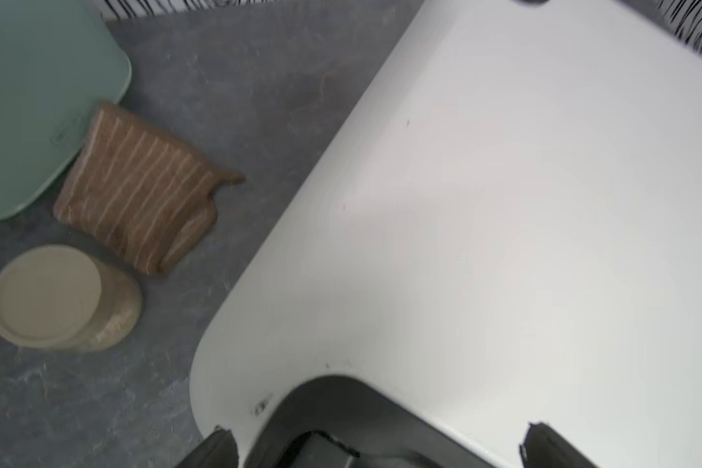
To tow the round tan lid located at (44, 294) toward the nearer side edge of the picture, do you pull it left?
yes
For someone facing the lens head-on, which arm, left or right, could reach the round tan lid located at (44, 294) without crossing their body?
right
